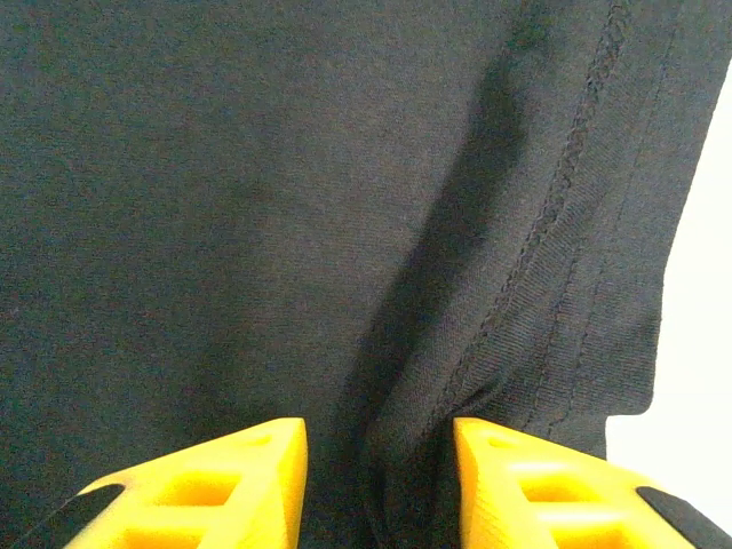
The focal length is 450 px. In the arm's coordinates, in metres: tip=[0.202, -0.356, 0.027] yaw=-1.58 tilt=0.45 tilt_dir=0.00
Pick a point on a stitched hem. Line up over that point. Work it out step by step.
Stitched hem: at (572, 206)
Going straight down, the gripper lands at: (377, 439)
Gap right in the image ≈ 0.043 m
Gap up in the image ≈ 0.049 m
Image right, in the arm's axes = (cos(yaw), sin(yaw)) = (cos(-1.58), sin(-1.58)) = (-0.009, -1.000)
Image up, in the arm's axes = (-sin(yaw), cos(yaw)) = (1.000, -0.009)
Move = gap right × image right + gap up × image up = 0.043 × (-0.009, -1.000) + 0.049 × (1.000, -0.009) = (0.049, -0.043) m
New position = tip + move = (0.202, -0.356) + (0.049, -0.043) = (0.251, -0.399) m
Distance to move = √(0.049² + (-0.043)²) = 0.065 m
Lined up to begin with (within 0.02 m)? 0.065 ≥ 0.02, so no
